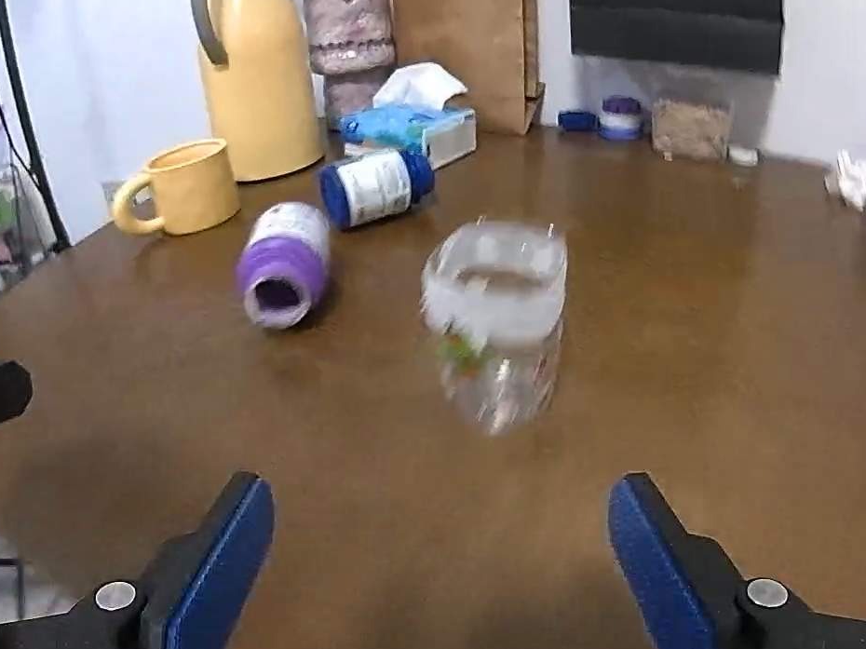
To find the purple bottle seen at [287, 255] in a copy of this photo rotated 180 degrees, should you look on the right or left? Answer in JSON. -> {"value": "right"}
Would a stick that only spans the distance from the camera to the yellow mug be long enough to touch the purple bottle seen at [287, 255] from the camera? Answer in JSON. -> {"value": "yes"}
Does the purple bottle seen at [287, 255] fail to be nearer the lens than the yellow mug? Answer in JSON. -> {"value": "no"}
